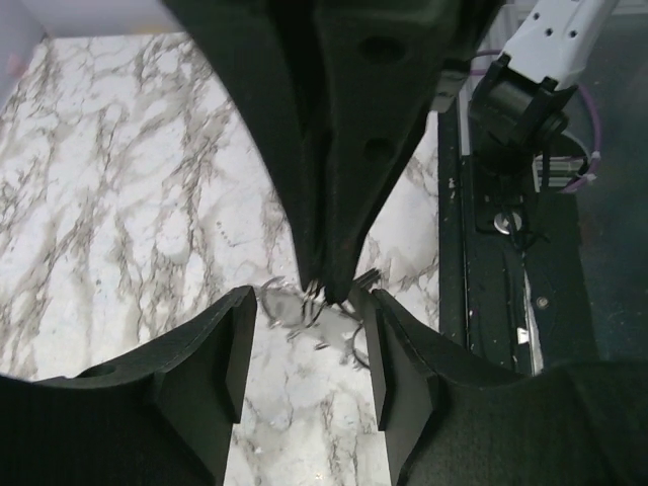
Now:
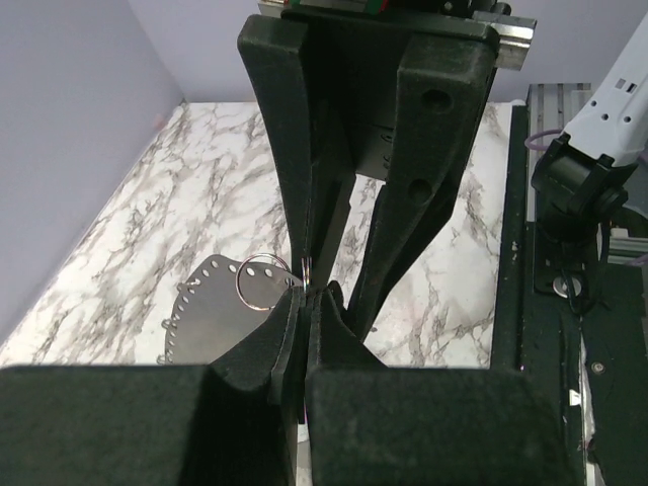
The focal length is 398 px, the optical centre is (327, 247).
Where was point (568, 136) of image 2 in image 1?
[508, 57]
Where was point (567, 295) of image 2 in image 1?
[509, 231]
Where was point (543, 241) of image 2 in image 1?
[480, 176]
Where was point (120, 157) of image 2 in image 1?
out of view
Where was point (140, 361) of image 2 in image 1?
[43, 370]
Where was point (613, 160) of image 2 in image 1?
[556, 83]
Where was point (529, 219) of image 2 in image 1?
[463, 152]
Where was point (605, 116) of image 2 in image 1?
[549, 32]
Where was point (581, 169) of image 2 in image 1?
[523, 95]
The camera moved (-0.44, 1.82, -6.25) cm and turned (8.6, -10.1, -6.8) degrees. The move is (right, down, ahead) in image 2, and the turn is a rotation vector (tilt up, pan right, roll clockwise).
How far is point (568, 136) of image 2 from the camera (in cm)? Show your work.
Match in image 1: (508, 57)
Lens distortion: small
Without the rotation = (508, 57) rotated by (-8.6, 10.1, 6.8) degrees = (607, 138)
Disparity in x = 607 - 568 = 39 px
Pixels from centre = 607 - 327 = 280 px
Depth = (focal length * move right - pixels from centre * move ahead) / disparity = (398 * (-0.44) - 280 * (-6.25)) / 39 = (-175.12 - (-1750)) / 39 = 1574.88 / 39 = 40.4 cm
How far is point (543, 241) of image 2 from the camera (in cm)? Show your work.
Match in image 1: (480, 176)
Lens distortion: small
Without the rotation = (480, 176) rotated by (-8.6, 10.1, 6.8) degrees = (569, 257)
Disparity in x = 569 - 543 = 26 px
Pixels from centre = 569 - 327 = 242 px
Depth = (focal length * move right - pixels from centre * move ahead) / disparity = (398 * (-0.44) - 242 * (-6.25)) / 26 = (-175.12 - (-1512.5)) / 26 = 1337.38 / 26 = 51.4 cm
